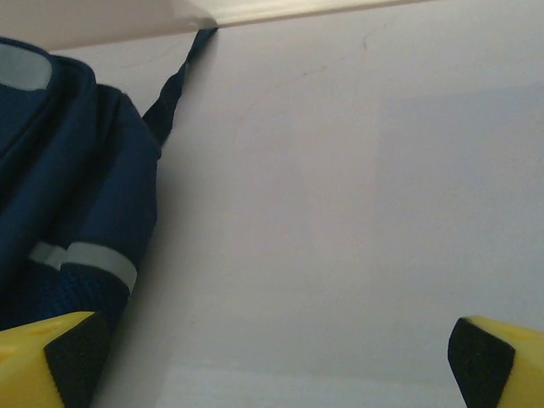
Which sits closer to the camera, the spot at pixel (x=472, y=389) or the spot at pixel (x=156, y=284), in this frame?

the spot at pixel (x=472, y=389)

For the spot at pixel (x=281, y=69) and the spot at pixel (x=254, y=350), which is farther from the camera?

the spot at pixel (x=281, y=69)

depth from camera for the spot at pixel (x=329, y=321)
Roughly is fine.

roughly 17 centimetres

Work out how far the spot at pixel (x=348, y=338) is from the camera's viewpoint. Roughly is fine.

roughly 16 centimetres

Estimate the camera's range to the spot at pixel (x=207, y=295). Roughly is fine.

roughly 19 centimetres

